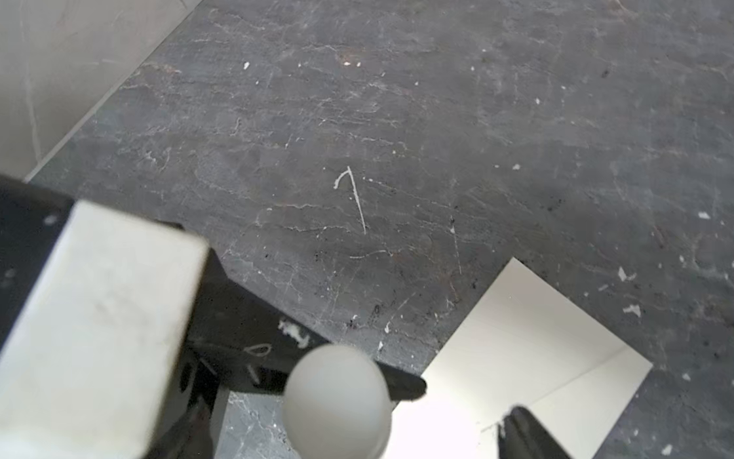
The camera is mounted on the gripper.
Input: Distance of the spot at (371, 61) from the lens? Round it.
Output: approx. 47 centimetres
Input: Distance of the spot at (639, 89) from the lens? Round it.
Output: approx. 39 centimetres
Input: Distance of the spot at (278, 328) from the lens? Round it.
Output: approx. 14 centimetres
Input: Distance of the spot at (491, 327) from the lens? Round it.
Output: approx. 34 centimetres
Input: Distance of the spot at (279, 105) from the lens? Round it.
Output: approx. 48 centimetres
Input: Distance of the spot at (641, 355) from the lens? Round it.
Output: approx. 32 centimetres
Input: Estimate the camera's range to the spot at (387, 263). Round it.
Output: approx. 38 centimetres
